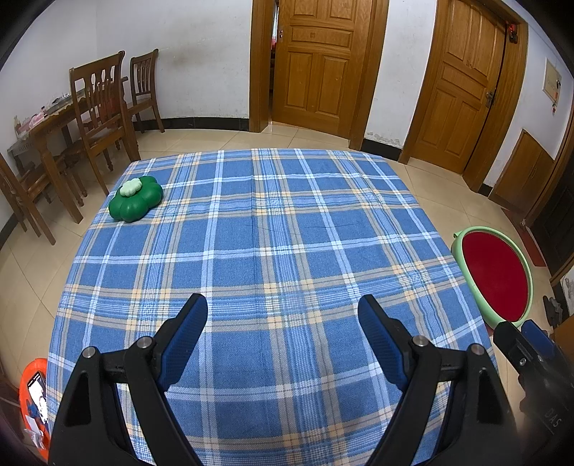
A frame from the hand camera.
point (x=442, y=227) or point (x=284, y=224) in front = point (x=284, y=224)
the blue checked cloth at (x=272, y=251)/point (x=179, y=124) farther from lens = point (x=179, y=124)
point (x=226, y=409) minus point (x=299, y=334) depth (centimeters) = -5.2
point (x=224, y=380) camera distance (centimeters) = 15.6
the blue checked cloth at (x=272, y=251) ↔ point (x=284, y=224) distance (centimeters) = 4.5
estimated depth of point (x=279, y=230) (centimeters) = 27.4
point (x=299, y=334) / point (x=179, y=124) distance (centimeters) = 231.0
